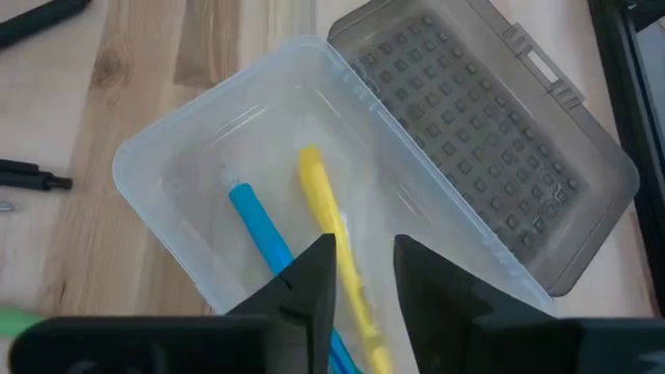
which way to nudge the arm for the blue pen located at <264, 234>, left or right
The answer is left.
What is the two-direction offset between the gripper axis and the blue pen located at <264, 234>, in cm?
Shift 4.7 centimetres to the left and 3.0 centimetres down.
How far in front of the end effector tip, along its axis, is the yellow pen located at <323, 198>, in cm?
Roughly 8.7 centimetres.
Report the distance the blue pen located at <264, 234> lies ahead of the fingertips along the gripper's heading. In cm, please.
6.4 centimetres forward.
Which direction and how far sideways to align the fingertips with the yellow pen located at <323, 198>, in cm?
Looks like 1.7 centimetres to the left.
